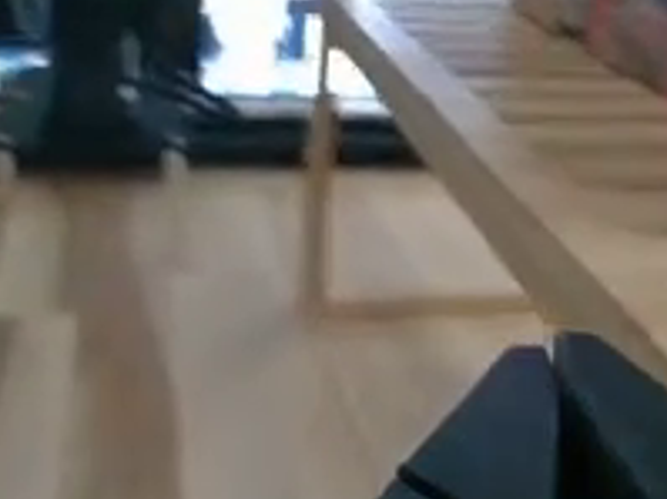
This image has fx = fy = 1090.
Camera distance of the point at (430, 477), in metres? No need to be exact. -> 0.07
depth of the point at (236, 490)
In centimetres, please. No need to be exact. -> 42
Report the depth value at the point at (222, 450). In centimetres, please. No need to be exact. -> 45
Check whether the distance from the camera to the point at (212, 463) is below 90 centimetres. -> Yes.
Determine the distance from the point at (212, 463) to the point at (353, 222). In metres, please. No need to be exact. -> 0.27
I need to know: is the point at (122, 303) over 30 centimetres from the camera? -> Yes.
